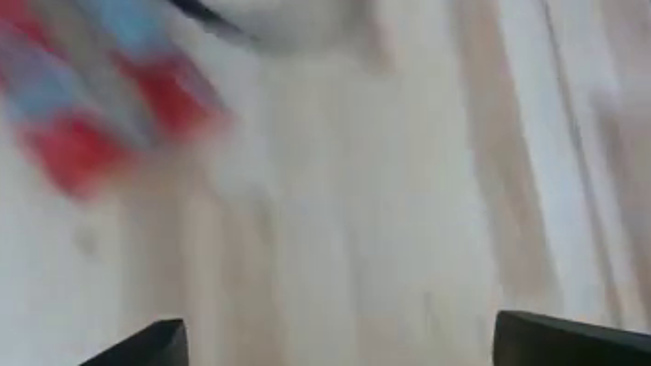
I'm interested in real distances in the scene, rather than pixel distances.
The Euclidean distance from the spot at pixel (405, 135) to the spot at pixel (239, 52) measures 0.111 metres.
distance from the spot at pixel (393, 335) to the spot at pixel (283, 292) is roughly 0.063 metres
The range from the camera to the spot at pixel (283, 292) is 0.312 metres.
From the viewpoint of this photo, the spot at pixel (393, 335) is 0.318 metres away.
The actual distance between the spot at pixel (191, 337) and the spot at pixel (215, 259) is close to 0.042 metres.
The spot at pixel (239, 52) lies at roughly 0.360 metres from the camera.
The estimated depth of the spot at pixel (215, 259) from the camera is 0.309 metres.
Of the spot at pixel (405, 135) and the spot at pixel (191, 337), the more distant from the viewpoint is the spot at pixel (405, 135).
